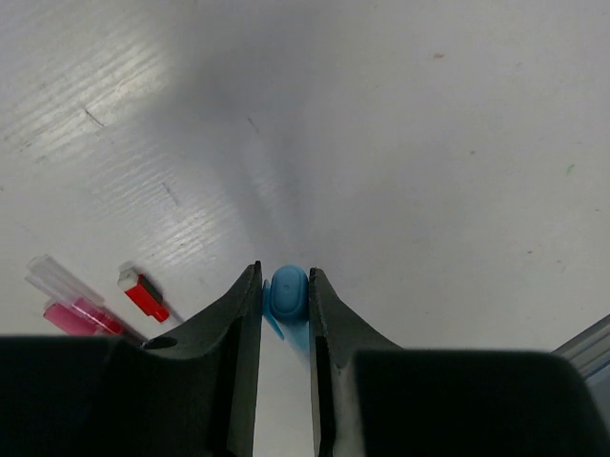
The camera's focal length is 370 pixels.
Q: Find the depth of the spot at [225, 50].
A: About 8 in.
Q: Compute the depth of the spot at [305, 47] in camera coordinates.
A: About 8 in.
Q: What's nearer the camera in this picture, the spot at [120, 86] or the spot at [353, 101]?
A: The spot at [120, 86].
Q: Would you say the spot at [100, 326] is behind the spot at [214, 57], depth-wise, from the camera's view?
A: Yep.
